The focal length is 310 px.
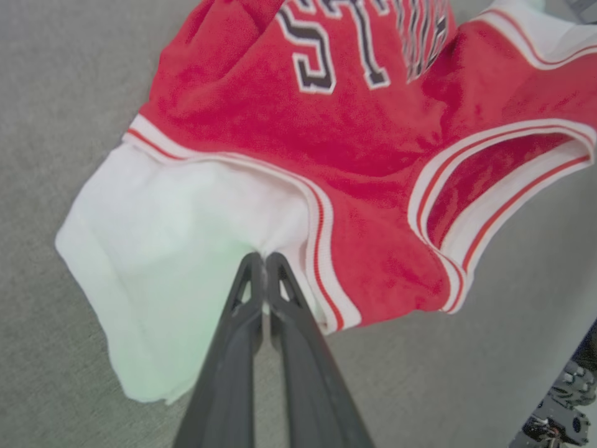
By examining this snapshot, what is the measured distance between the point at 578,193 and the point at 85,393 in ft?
1.434

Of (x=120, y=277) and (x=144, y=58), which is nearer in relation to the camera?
(x=120, y=277)

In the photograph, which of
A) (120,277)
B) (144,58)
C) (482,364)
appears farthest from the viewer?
(482,364)

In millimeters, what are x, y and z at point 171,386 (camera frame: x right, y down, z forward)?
(-61, 79, 143)

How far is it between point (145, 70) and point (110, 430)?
0.207m

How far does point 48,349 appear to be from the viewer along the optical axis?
13.3 cm

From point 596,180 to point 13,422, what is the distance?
0.514 metres

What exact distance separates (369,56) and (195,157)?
0.402 ft

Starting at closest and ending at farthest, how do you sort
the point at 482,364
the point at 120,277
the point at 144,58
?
1. the point at 120,277
2. the point at 144,58
3. the point at 482,364

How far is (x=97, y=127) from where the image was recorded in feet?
0.550

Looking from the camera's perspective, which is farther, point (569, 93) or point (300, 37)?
point (569, 93)

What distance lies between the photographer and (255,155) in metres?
0.175

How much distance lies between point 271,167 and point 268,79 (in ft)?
0.167

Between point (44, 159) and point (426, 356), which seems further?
point (426, 356)

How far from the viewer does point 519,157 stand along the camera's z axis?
0.752ft

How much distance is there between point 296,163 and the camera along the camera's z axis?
0.188 m

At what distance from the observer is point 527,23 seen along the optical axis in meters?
0.257

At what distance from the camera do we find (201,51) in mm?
176

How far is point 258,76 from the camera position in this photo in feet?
0.549

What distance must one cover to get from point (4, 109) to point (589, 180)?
1.666 feet

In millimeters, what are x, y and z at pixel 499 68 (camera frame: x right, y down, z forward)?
(159, -124, 252)

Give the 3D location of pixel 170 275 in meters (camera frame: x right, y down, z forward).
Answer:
(-0.064, 0.026, 0.148)

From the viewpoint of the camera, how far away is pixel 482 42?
257 mm
